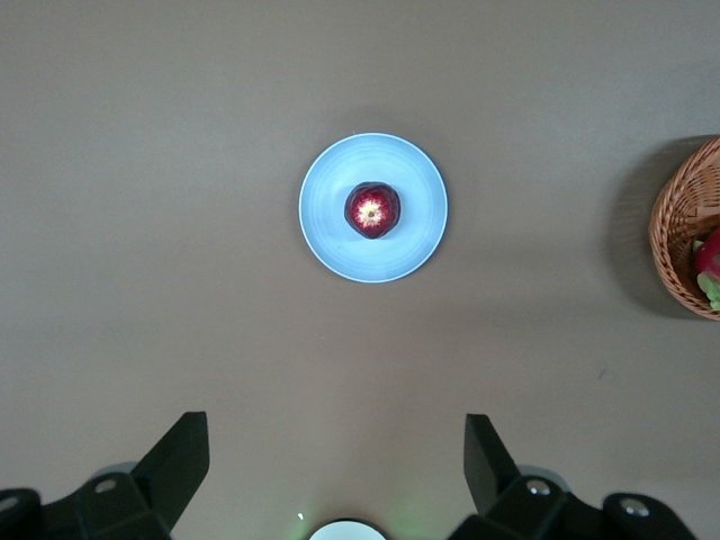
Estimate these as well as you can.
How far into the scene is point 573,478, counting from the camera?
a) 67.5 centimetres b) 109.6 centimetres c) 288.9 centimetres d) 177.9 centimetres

a

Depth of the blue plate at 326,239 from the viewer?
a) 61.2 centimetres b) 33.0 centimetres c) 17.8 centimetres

a

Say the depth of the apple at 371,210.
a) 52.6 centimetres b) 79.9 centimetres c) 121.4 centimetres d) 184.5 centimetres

a

